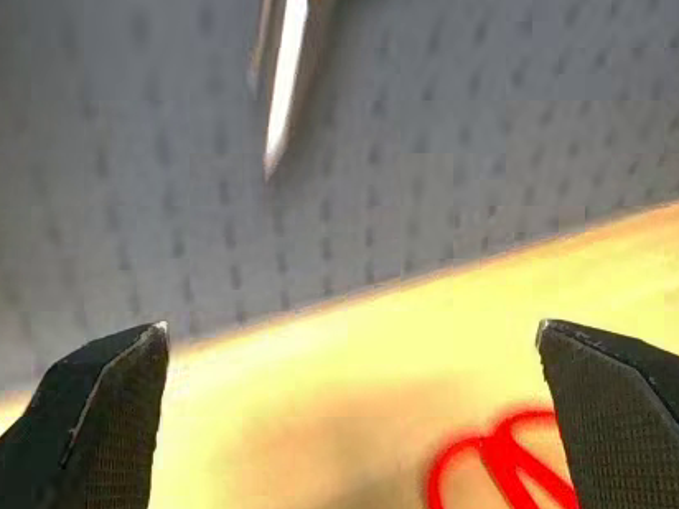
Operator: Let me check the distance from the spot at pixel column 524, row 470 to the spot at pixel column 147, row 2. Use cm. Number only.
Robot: 23.5
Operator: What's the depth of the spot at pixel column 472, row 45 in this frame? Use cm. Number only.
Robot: 29.8
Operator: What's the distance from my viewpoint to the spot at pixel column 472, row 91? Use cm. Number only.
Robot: 31.3
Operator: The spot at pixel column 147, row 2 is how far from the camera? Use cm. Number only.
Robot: 22.7
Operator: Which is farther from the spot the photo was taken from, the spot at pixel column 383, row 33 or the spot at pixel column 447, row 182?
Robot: spot at pixel column 447, row 182
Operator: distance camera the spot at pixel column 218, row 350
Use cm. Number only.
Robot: 32.4
